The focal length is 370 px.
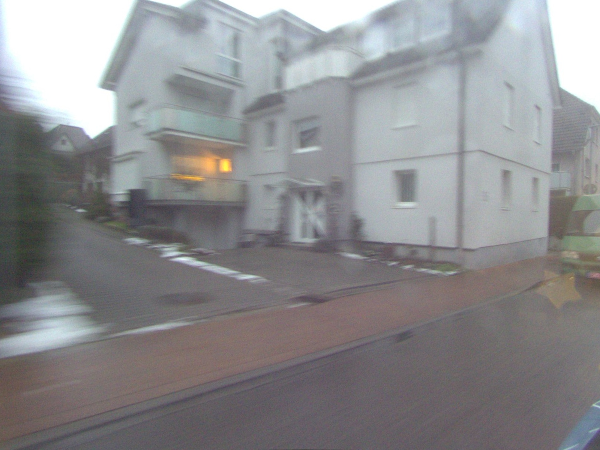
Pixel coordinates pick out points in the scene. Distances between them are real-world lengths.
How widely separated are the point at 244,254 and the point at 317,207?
144 inches

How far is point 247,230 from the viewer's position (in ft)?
61.0

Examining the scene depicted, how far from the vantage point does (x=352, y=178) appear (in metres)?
13.7

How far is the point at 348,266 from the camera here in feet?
33.2

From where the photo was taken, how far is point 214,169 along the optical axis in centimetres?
1893

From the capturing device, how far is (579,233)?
30.9ft

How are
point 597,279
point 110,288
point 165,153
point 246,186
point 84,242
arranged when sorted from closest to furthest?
1. point 110,288
2. point 597,279
3. point 84,242
4. point 165,153
5. point 246,186

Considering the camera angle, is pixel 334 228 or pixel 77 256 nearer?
pixel 77 256

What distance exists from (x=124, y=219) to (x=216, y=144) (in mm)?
6818

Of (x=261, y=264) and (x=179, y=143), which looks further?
(x=179, y=143)

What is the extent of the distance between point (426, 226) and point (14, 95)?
10.7 metres

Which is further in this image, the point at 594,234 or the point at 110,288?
the point at 594,234

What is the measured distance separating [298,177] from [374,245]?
12.8ft

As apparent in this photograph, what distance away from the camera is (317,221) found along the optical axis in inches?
559

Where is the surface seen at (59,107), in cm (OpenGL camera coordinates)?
(-296, 139, -461)

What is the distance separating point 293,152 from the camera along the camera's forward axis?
14.8 metres

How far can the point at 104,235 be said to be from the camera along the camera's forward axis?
50.3ft

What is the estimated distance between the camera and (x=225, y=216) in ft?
62.3

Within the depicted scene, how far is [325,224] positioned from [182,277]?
6.72 metres

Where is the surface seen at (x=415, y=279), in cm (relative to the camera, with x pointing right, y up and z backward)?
(277, -125, -891)

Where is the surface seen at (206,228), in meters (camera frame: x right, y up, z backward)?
(-4.76, -0.16, -19.07)

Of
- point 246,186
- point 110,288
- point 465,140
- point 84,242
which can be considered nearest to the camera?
point 110,288

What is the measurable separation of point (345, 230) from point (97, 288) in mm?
8720
